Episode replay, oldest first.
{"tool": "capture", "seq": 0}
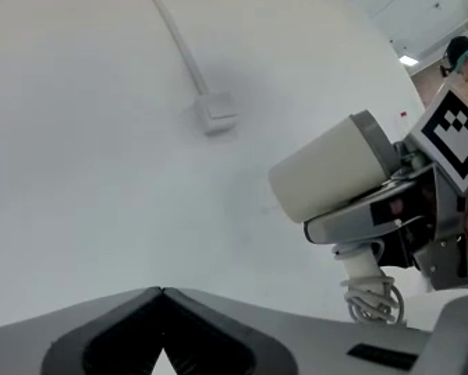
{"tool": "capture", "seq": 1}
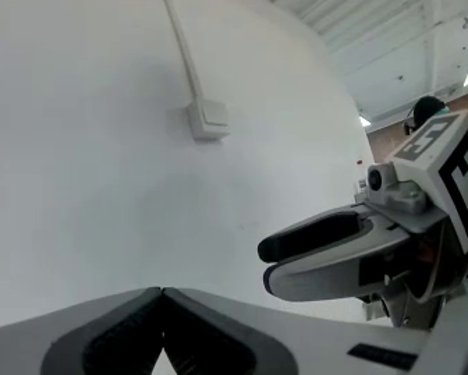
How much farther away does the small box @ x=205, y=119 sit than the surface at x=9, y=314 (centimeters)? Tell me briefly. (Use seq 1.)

The gap is 28.5 centimeters.

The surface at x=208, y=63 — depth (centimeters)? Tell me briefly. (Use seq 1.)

About 56.8 centimeters.

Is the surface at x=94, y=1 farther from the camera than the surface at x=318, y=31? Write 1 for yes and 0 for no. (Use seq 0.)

0

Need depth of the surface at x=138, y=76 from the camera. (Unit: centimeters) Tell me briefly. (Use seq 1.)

Maybe 40.0 centimeters.

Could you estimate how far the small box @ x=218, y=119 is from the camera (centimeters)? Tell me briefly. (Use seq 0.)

I'd estimate 47.0 centimeters.

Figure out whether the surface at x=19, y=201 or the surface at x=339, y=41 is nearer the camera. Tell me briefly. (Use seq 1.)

The surface at x=19, y=201 is the nearer one.

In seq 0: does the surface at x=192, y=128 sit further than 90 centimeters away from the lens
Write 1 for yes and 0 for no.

0

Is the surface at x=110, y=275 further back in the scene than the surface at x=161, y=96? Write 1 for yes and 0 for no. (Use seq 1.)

0

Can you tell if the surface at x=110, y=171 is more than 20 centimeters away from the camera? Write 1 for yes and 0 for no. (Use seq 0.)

1

